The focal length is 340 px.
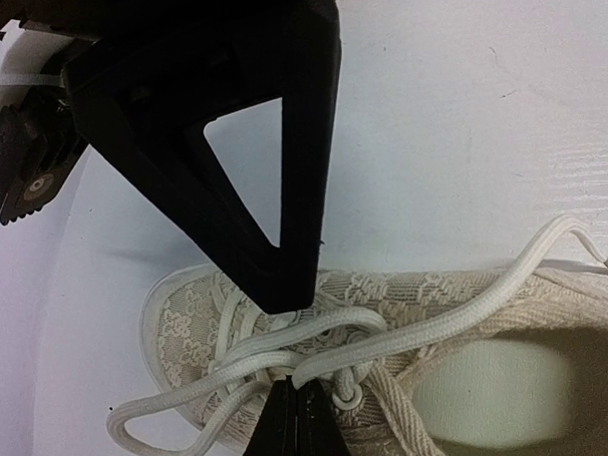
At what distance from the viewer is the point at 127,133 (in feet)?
0.219

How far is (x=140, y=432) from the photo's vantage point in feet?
0.727

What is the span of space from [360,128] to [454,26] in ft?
0.323

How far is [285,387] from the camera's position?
3.37 inches

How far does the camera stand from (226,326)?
0.437 feet

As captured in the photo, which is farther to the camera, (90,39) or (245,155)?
(245,155)

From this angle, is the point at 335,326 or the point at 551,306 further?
the point at 335,326

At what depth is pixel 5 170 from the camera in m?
0.079

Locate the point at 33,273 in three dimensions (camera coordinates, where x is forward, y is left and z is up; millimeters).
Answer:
(433, 444, -79)

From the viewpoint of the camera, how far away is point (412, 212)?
16.4 cm

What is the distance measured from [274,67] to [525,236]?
131mm

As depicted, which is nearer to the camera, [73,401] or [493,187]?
[493,187]

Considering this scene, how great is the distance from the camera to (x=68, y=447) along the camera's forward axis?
0.283 meters

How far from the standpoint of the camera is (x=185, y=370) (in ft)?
0.491

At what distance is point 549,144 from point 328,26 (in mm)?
141

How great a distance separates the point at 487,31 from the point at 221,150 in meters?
0.216

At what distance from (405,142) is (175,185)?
0.455 ft

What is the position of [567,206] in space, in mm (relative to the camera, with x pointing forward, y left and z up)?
(122, -120, 9)

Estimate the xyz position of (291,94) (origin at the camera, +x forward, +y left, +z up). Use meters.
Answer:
(0.063, 0.002, 0.026)

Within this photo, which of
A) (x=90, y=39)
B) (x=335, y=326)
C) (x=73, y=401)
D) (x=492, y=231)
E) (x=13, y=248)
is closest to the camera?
(x=90, y=39)

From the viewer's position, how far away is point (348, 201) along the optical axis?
0.613 ft

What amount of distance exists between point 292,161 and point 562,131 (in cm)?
14.8

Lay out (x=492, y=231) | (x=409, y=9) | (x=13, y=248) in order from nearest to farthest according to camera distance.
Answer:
(x=492, y=231) < (x=409, y=9) < (x=13, y=248)
